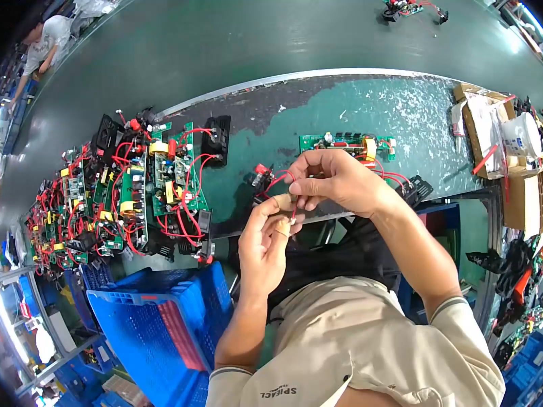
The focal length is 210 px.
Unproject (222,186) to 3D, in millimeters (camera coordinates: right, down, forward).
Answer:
(-88, -31, 364)

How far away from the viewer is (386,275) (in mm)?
432

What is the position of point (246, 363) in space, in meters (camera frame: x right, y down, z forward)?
(-0.051, 0.296, 0.304)

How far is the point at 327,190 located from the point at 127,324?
2.546 ft

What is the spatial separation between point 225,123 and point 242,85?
0.091 m

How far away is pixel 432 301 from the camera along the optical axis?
0.240 metres

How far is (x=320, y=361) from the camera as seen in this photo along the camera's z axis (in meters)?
0.221

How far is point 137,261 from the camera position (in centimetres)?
123.0

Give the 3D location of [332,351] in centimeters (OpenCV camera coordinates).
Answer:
(8.6, 21.1, 23.4)

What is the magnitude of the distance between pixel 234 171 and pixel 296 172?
13.8 cm

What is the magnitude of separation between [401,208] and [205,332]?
48.5 centimetres

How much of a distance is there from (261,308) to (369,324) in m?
0.183

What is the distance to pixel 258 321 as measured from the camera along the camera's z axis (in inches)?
10.80

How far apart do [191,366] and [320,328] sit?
819mm

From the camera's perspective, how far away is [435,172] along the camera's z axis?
0.322m

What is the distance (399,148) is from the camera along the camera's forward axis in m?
0.328

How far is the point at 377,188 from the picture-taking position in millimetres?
213

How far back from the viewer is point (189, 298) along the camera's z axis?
0.398 meters
